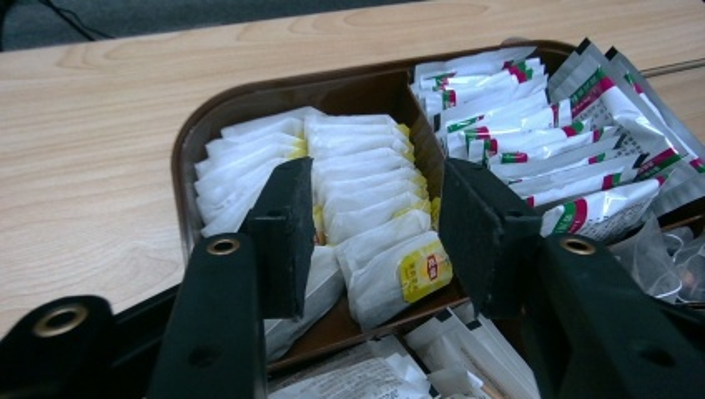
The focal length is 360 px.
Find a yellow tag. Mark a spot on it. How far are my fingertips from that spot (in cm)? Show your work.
Where the fingertips would meet: at (384, 206), depth ≈ 11.2 cm
Yellow tag: at (424, 266), depth ≈ 18.1 cm
Forward = object depth − fingertip depth = 18.1 − 11.2 = 6.9 cm
Right of the fingertips ≈ 2.6 cm
Down from the fingertips ≈ 3.2 cm
Total distance = √(forward² + right² + down²) = √(6.9² + 2.6² + 3.2²) = 8.0 cm
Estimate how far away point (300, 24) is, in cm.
29.8
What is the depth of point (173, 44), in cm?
27.1
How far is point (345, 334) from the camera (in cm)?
18.2
